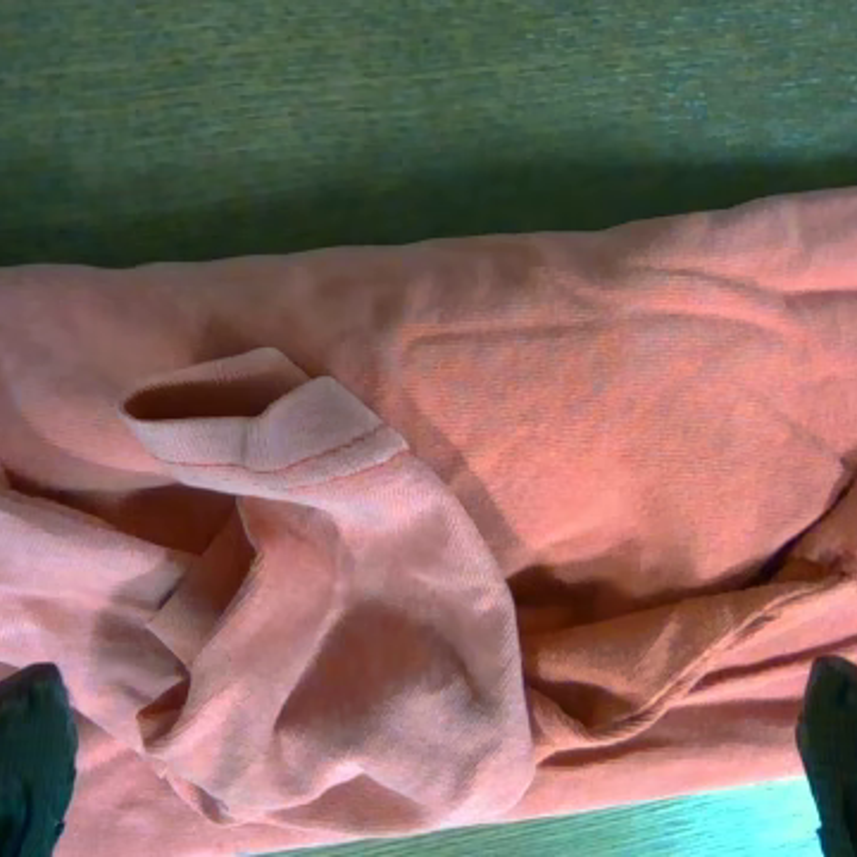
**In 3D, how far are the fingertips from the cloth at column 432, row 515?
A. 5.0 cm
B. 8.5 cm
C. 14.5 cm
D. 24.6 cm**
A.

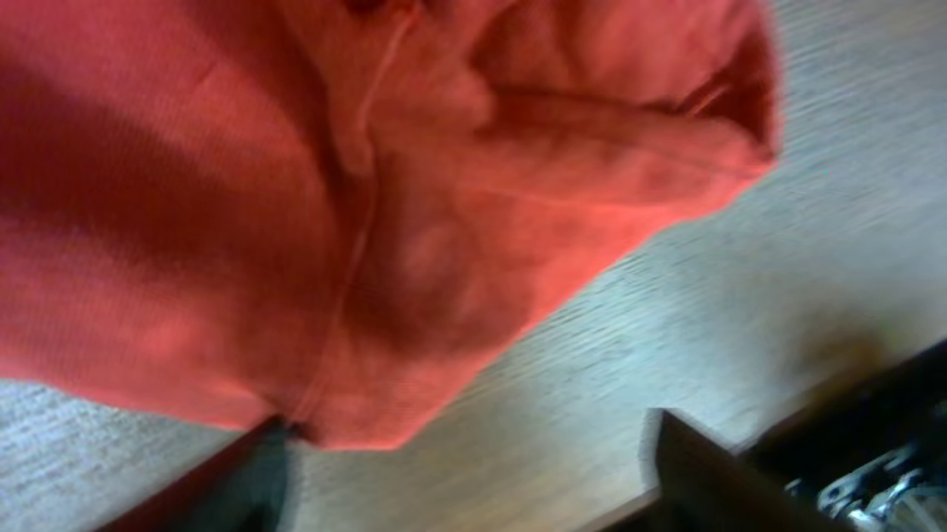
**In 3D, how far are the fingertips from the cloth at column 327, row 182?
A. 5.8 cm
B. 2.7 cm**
A.

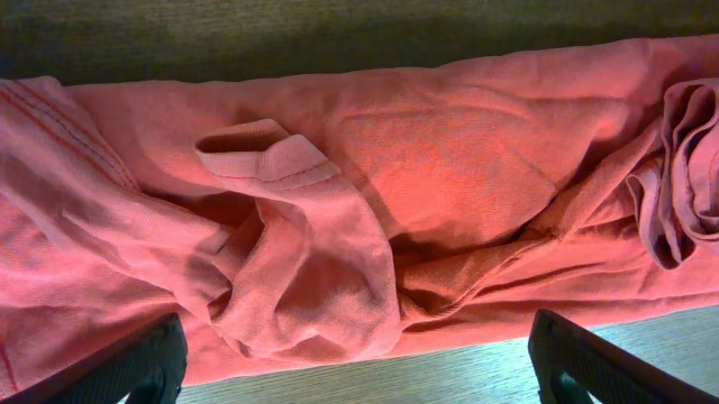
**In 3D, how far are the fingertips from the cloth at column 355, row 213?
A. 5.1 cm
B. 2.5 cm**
A.

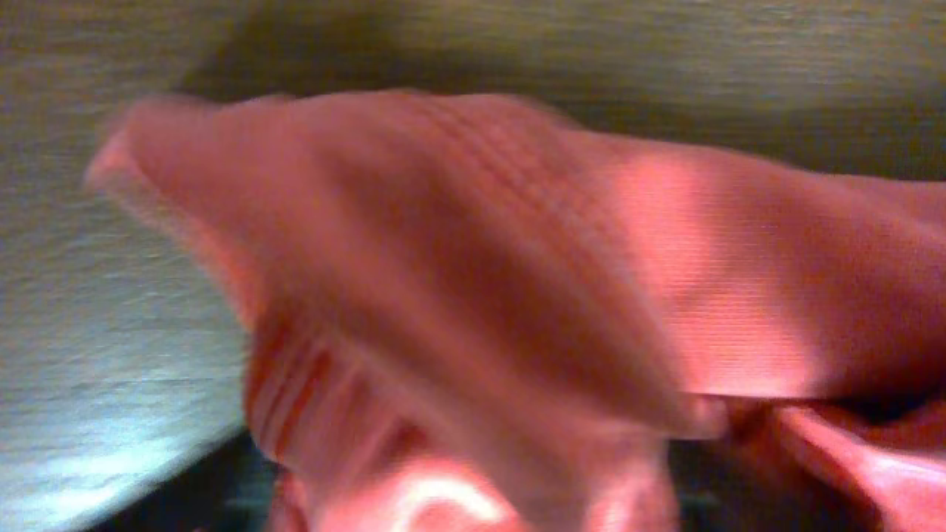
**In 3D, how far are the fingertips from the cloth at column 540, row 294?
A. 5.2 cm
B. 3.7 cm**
B.

